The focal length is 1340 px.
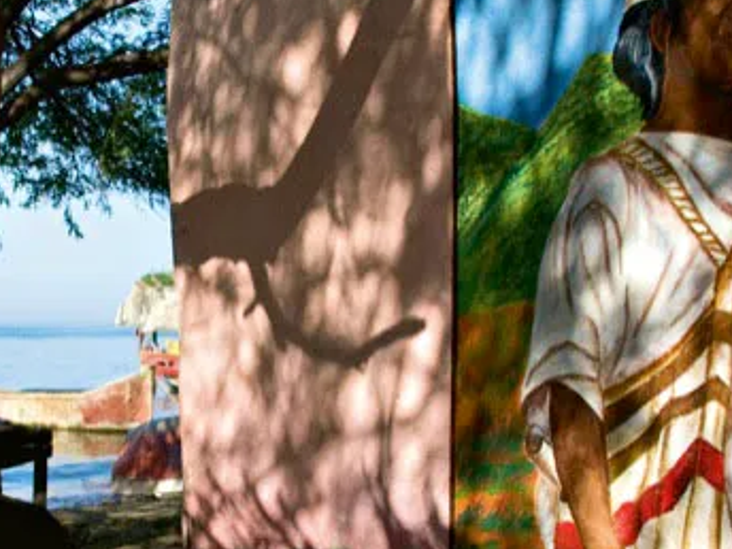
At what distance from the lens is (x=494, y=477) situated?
3375mm

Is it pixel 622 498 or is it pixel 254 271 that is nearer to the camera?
pixel 622 498

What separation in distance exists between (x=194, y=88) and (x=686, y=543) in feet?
8.84

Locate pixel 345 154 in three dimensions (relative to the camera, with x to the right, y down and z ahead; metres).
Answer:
(-0.06, -0.36, 4.06)

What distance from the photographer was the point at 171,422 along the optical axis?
88.4 feet

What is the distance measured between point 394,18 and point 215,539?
189 cm

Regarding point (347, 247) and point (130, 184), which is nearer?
point (347, 247)

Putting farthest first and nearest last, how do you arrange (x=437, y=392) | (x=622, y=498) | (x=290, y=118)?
(x=290, y=118) > (x=437, y=392) > (x=622, y=498)

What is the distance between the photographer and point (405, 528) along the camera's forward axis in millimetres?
3729

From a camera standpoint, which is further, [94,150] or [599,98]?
[94,150]

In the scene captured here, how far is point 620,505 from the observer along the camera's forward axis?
299 centimetres

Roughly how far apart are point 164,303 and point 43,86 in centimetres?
4195

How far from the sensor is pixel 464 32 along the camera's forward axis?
3.60 m

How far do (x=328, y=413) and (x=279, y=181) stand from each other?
80 cm

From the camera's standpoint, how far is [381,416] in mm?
3845

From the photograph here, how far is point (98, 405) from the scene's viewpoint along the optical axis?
37.7 metres

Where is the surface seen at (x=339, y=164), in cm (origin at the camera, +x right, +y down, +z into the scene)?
(-8, -33, 410)

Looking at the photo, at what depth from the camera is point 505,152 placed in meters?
3.44

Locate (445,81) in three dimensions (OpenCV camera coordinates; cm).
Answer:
(21, -52, 368)

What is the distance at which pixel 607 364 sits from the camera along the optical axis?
306 centimetres

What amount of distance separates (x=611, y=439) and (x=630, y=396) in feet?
0.36

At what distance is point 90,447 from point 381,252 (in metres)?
33.3

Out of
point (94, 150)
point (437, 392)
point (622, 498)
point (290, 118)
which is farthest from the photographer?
point (94, 150)
